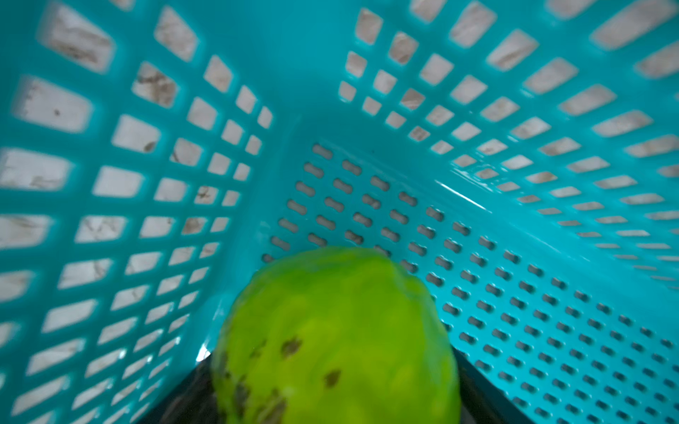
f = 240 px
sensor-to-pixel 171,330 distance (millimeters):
110
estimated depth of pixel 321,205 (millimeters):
110
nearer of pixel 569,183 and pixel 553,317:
pixel 569,183
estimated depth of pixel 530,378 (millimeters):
124
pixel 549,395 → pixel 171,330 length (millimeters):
195
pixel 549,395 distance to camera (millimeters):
127
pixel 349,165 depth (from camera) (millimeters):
108
